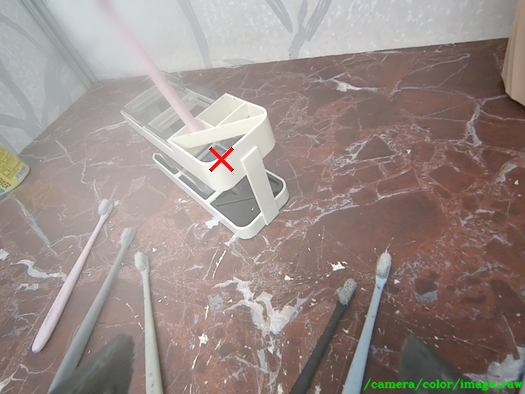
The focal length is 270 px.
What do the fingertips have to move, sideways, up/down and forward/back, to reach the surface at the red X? 3.8 cm left, 0.9 cm up, 15.5 cm forward.
